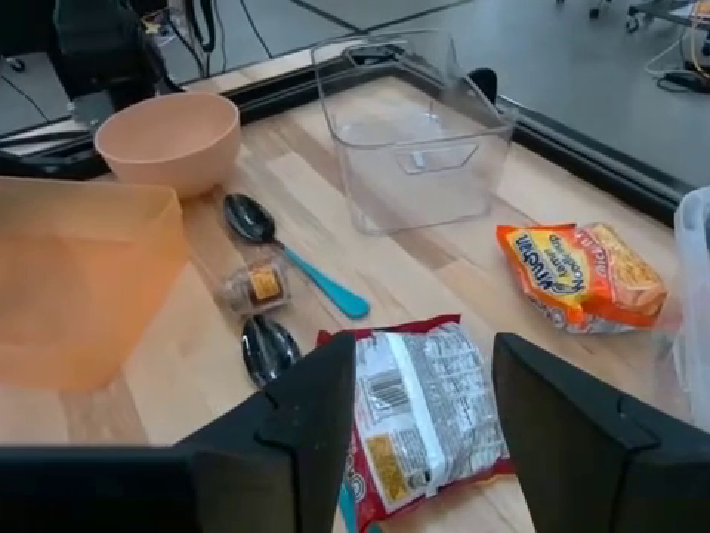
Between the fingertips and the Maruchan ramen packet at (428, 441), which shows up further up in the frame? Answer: the fingertips
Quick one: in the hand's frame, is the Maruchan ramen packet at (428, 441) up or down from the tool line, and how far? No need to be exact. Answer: 14 cm down
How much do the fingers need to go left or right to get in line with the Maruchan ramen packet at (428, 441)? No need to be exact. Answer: 2 cm right
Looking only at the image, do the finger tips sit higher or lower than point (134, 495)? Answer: higher
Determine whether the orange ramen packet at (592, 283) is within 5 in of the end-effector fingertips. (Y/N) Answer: N
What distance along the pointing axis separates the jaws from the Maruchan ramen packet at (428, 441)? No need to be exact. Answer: roughly 14 cm
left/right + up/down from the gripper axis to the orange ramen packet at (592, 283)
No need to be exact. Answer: 15 cm right and 8 cm down
